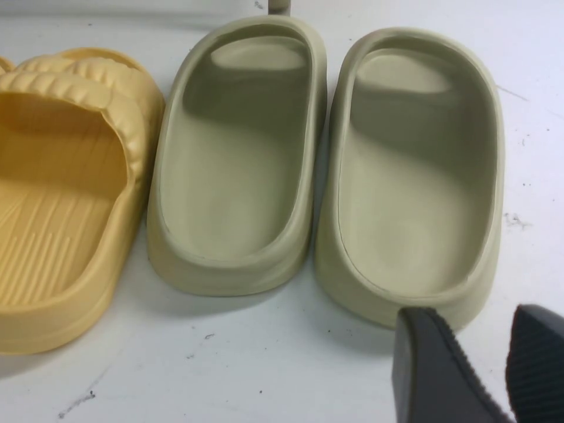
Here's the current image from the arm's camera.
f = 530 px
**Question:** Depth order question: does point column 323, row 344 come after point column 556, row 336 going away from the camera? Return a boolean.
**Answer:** True

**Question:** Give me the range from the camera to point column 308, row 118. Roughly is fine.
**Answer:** 31 cm

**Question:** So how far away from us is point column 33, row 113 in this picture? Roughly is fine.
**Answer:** 33 cm

